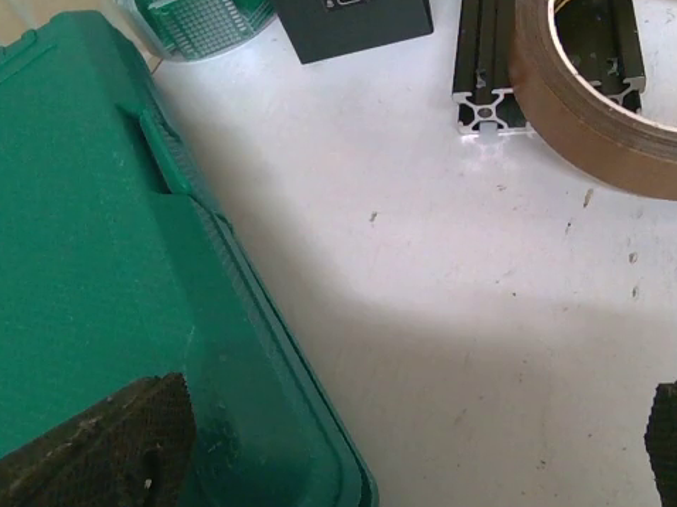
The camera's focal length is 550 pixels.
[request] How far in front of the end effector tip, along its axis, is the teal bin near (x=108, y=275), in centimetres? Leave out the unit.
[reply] 5
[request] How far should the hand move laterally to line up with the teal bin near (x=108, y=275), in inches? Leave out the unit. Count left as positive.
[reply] 3
